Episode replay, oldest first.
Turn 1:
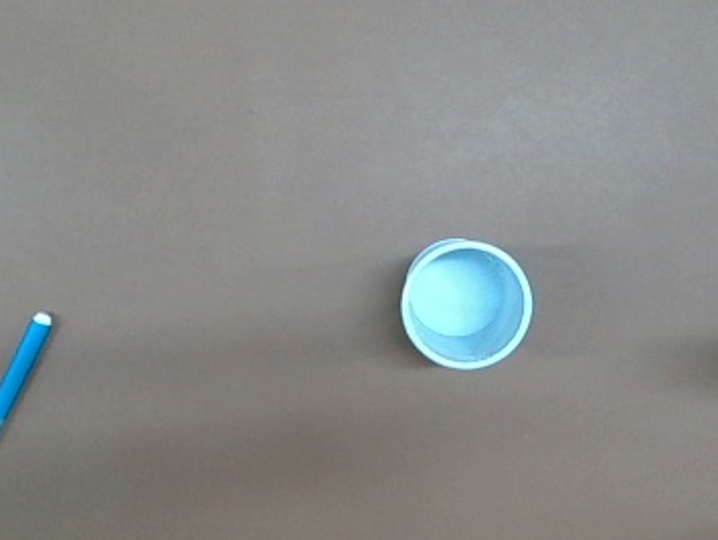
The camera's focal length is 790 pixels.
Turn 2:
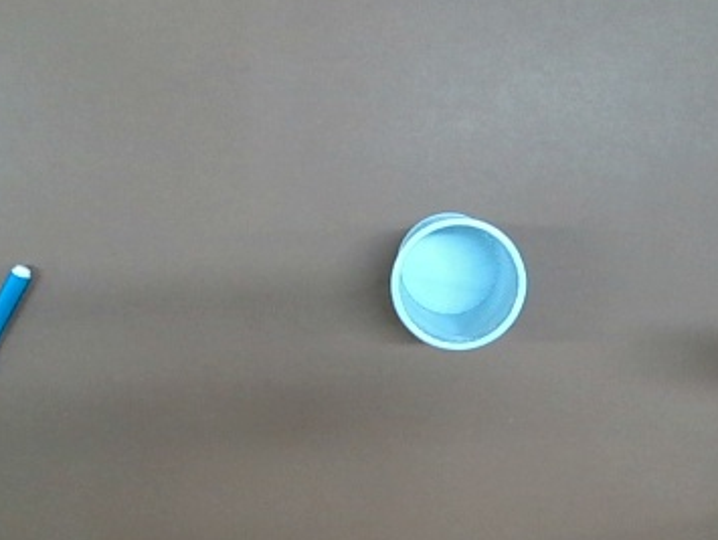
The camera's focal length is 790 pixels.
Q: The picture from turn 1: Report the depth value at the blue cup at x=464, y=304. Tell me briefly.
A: About 63.4 cm.
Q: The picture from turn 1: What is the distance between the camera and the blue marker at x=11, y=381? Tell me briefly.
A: Maybe 65.6 cm.
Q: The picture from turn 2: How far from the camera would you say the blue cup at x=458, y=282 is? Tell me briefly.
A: Estimated at 61.7 cm.
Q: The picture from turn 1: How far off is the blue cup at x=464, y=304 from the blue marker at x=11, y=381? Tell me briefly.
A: Somewhere around 38.1 cm.
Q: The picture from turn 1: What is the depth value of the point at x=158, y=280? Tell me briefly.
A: Maybe 65.4 cm.
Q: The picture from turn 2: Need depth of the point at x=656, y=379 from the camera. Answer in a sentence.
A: The depth is 61.9 cm.
